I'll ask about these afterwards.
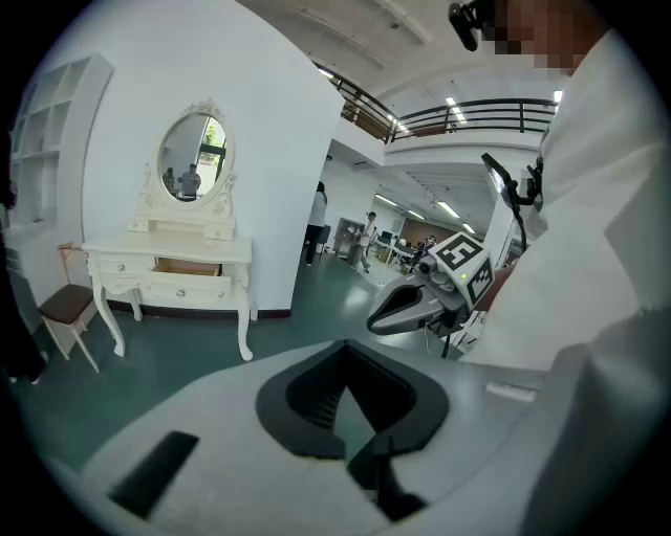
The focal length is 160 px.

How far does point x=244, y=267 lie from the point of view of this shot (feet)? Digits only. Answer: 2.5
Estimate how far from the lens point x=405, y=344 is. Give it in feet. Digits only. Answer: 5.8
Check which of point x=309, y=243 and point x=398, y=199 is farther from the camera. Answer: point x=398, y=199
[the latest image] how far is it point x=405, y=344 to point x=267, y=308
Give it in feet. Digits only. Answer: 5.4
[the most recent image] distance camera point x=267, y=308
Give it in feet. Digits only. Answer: 4.6
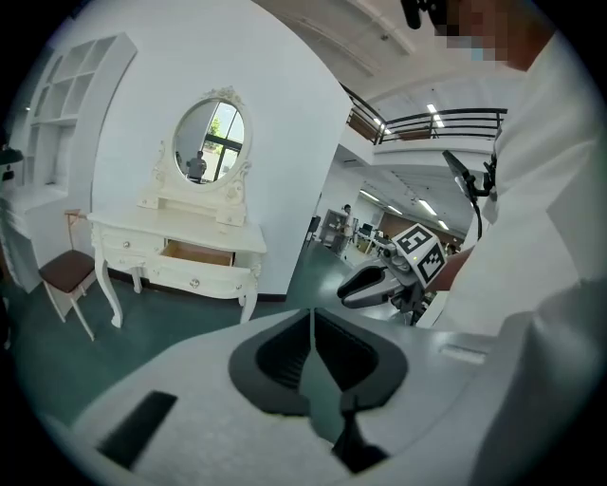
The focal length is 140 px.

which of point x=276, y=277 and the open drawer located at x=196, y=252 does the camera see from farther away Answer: point x=276, y=277
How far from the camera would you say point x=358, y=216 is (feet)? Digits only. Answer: 16.5
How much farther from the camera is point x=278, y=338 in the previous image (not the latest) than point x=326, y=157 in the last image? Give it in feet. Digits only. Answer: 0.6
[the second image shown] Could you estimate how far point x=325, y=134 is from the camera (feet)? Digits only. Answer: 3.2
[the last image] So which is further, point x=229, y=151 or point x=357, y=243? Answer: point x=357, y=243
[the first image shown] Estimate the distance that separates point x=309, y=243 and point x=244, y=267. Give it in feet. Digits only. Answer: 7.2
